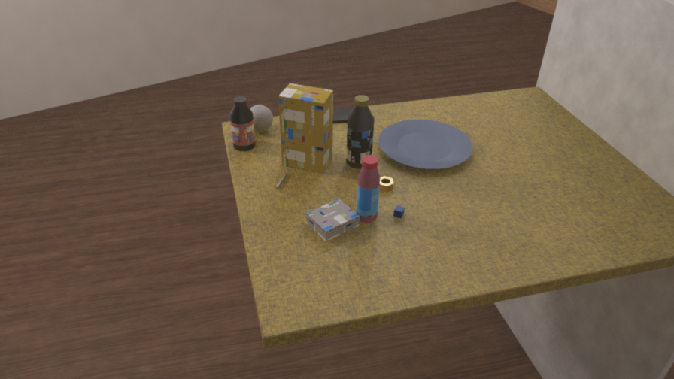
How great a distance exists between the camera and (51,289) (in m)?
2.10

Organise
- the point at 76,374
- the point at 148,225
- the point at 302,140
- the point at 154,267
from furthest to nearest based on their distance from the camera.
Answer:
1. the point at 148,225
2. the point at 154,267
3. the point at 76,374
4. the point at 302,140

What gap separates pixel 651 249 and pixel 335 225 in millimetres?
610

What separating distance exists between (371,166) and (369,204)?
8.7cm

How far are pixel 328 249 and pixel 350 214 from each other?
8.7 cm

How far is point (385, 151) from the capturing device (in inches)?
50.84

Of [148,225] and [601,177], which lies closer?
[601,177]

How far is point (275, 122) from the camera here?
1.42 meters

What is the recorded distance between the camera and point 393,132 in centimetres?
136.8

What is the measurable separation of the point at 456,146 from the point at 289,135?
410mm

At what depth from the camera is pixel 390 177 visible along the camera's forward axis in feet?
4.04

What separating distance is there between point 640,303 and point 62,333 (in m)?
1.82

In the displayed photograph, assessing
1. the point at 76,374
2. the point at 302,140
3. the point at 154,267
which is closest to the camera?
the point at 302,140

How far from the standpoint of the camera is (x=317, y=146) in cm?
119.8

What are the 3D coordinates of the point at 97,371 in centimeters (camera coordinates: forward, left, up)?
(181.6, 79.3, -60.1)

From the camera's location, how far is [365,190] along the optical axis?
1.06 metres

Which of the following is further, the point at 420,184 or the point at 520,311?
the point at 520,311

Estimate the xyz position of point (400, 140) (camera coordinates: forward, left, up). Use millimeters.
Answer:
(1350, -156, 119)

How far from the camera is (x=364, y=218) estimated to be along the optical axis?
43.28 inches

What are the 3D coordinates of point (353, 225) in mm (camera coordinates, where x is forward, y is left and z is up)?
(1086, -33, -72)

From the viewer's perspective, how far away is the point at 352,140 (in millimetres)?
1219

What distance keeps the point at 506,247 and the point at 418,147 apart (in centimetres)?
37.1

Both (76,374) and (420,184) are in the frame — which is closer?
(420,184)
